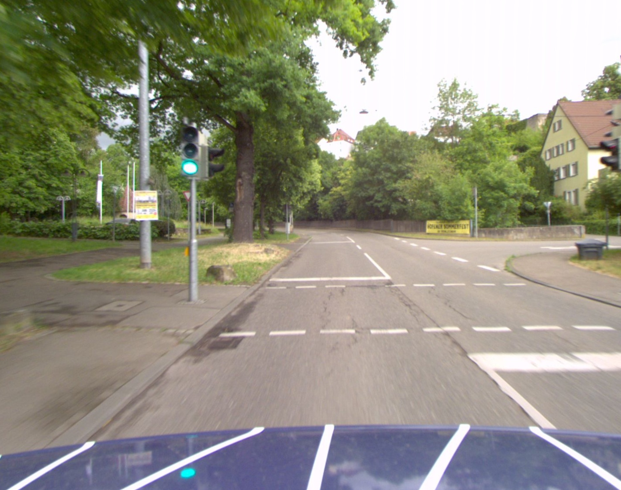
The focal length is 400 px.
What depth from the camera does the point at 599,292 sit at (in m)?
8.43

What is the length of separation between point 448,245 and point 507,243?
4349 mm

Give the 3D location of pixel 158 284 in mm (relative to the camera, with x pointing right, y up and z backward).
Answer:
(-3690, -965, -10119)

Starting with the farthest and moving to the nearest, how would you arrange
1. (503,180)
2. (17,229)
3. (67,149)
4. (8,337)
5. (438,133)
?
(67,149) → (438,133) → (503,180) → (17,229) → (8,337)

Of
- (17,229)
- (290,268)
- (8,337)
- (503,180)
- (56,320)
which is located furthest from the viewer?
(503,180)

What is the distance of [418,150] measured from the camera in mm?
42031

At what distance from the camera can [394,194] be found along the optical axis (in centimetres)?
3996

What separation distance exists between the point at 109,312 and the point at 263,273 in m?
5.25

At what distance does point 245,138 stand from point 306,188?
952 centimetres

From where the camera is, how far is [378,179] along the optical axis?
41.6 m

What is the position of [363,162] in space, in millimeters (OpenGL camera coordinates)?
(5893, 8965, -42386)

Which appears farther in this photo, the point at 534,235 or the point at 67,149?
the point at 67,149

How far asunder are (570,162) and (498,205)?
12.0m

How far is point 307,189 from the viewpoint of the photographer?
88.8 ft

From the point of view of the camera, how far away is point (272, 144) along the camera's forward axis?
26.2 metres

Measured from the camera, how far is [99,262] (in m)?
14.9

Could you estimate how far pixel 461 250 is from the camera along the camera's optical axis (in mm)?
21812

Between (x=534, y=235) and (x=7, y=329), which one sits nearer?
(x=7, y=329)

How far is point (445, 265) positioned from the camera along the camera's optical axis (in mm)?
15123

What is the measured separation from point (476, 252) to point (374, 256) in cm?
560

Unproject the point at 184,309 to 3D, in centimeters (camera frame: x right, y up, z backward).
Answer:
(-227, -117, -755)

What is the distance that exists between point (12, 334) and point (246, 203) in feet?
41.8
